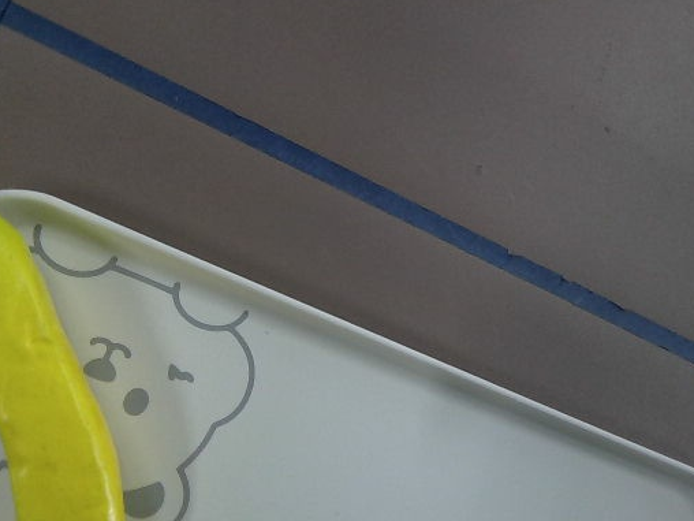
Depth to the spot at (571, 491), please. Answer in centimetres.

Approx. 29.4 centimetres.

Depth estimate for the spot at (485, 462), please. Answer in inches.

Approx. 11.2 inches.

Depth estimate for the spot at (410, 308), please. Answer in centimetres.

Approx. 28.0 centimetres.

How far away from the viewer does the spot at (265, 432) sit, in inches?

Approx. 10.3 inches.

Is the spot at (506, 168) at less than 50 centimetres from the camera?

Yes.

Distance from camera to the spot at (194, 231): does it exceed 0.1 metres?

Yes.

